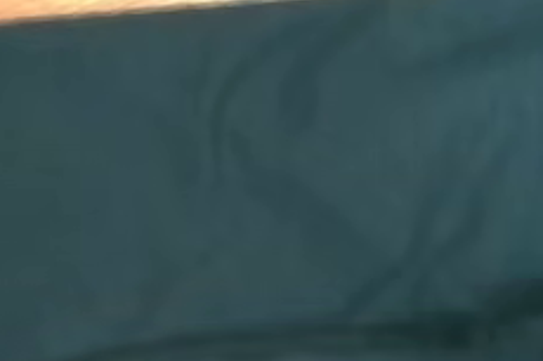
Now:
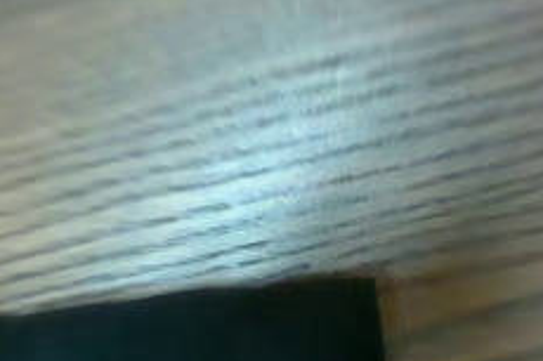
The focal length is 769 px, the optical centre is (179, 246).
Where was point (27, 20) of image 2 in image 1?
out of view
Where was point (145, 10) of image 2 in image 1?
out of view
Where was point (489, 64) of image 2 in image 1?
out of view
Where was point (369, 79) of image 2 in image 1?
out of view
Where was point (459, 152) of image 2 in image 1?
out of view
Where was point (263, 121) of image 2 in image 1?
out of view
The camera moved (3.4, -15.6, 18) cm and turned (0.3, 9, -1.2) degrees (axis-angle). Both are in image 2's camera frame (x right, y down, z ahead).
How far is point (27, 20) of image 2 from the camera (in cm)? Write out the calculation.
Match in image 1: out of view, so can't triangulate
Estimated depth ≈ 17.0 cm
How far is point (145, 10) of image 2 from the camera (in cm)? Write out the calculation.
Match in image 1: out of view, so can't triangulate
Estimated depth ≈ 16.5 cm
